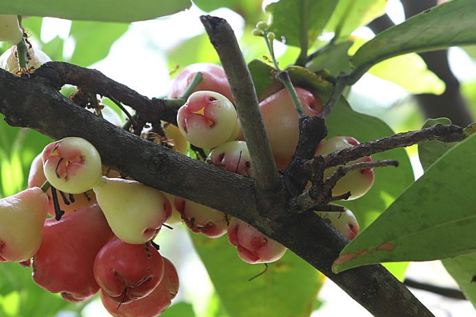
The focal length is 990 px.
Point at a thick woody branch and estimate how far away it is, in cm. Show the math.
Location: (244, 100)
Edges: (216, 17), (273, 189)
Apparent size = sqrt((273 - 216)^2 + (189 - 17)^2) = 181 px
True size ≈ 8.7 cm
Distance = focal length * true size / apparent size = 990 * 8.7 / 181 = 47.6 cm
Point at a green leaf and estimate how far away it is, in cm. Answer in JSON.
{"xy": [263, 294], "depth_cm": 66.5}
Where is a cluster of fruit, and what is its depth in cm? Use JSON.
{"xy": [132, 206], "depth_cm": 52.4}
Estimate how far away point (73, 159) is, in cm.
49.9
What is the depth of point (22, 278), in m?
0.715
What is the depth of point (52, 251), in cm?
54.9
